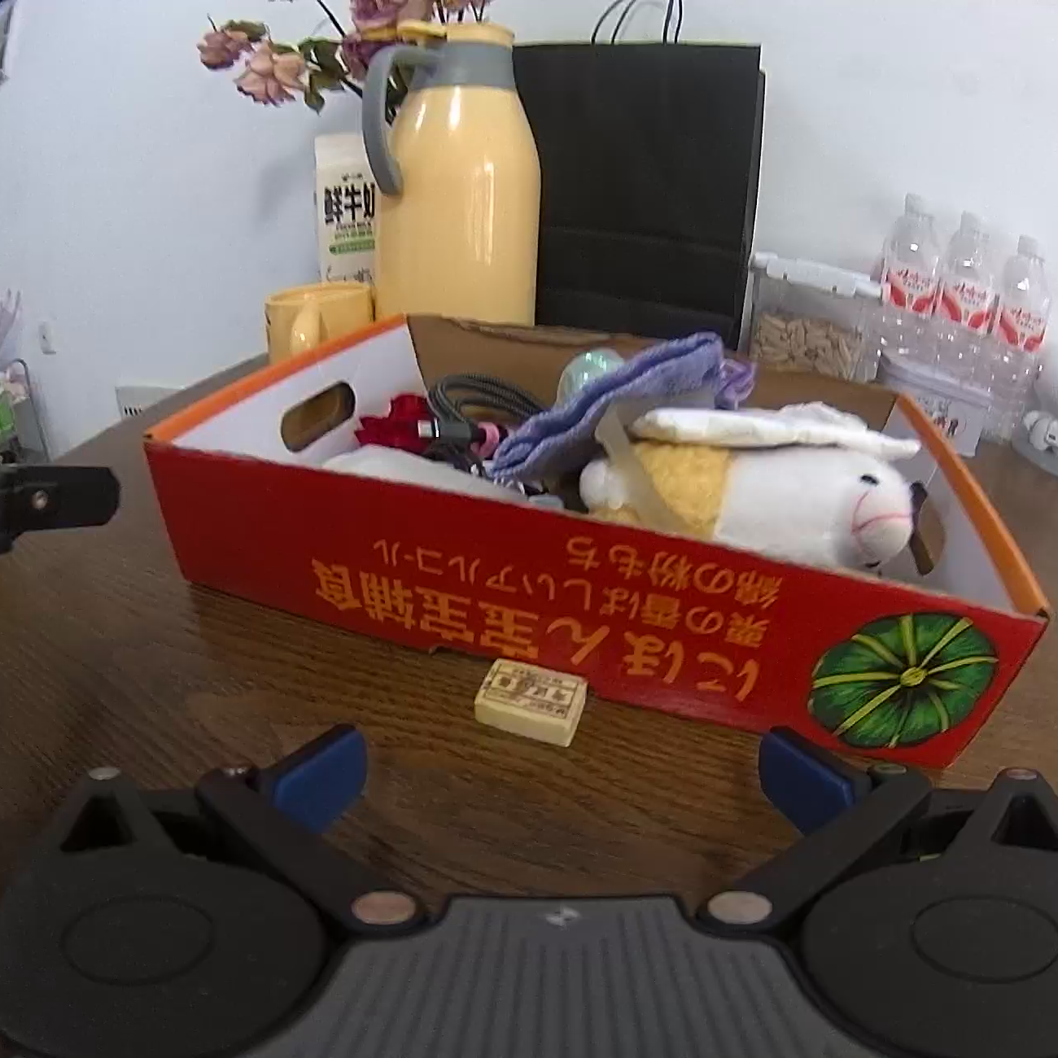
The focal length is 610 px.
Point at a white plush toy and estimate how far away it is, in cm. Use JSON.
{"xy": [793, 497], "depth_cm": 18.4}
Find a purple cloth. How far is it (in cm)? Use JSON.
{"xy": [605, 400], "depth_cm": 19.3}
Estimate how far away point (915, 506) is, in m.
0.26
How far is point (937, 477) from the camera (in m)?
0.24
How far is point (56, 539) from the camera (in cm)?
26.4
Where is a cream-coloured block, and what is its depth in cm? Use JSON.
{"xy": [530, 702], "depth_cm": 18.5}
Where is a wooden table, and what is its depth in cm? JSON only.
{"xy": [117, 652], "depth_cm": 20.1}
